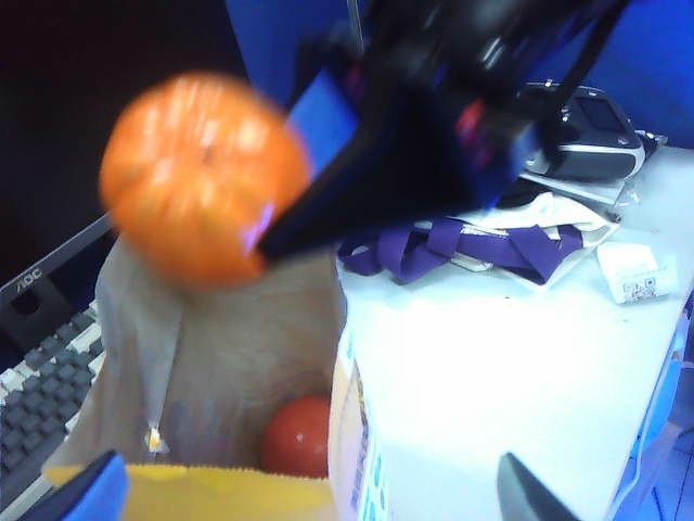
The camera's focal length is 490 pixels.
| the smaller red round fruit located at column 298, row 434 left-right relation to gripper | Left |
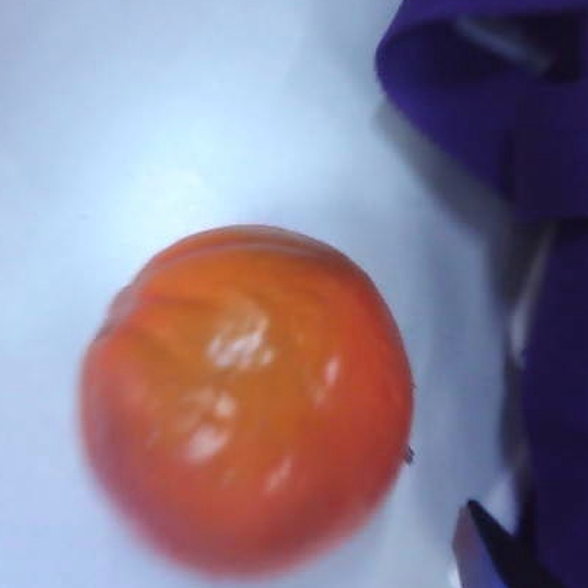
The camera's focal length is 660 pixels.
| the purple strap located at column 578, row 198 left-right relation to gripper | Right |
